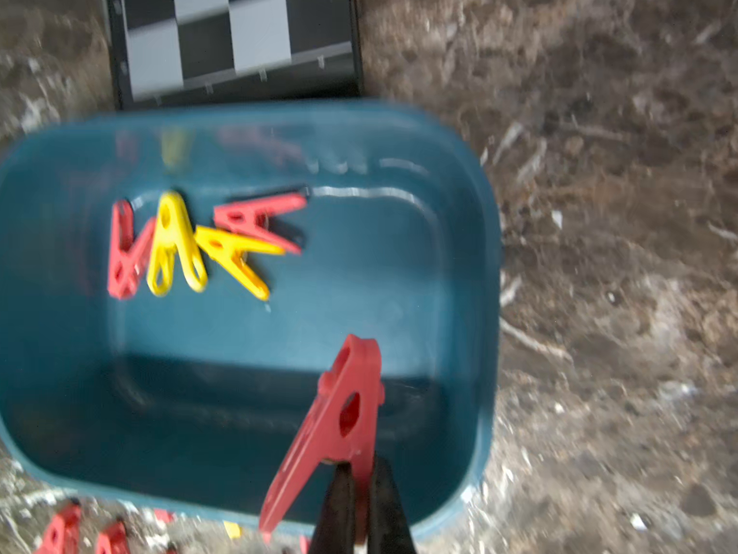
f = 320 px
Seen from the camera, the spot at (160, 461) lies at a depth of sixteen centimetres.
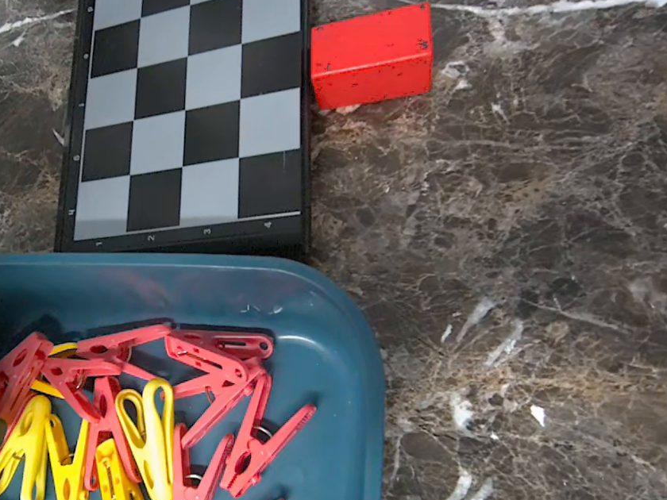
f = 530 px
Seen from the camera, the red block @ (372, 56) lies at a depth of twenty-nine centimetres.
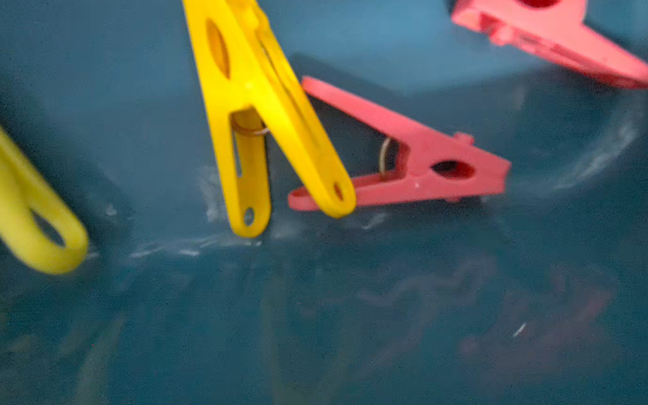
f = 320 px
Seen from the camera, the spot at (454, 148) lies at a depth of eight centimetres.
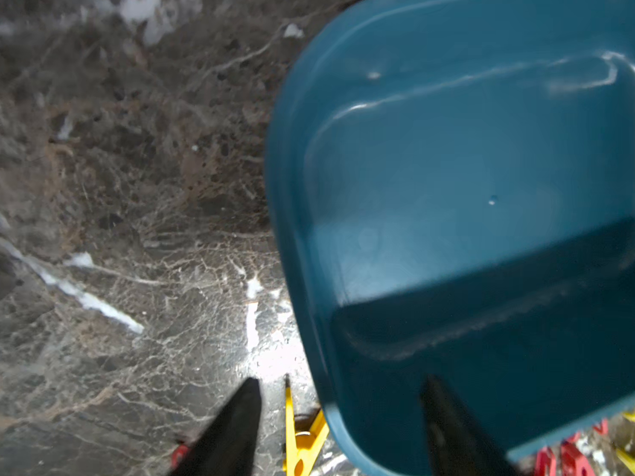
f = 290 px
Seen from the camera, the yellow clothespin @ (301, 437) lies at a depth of seventeen centimetres.
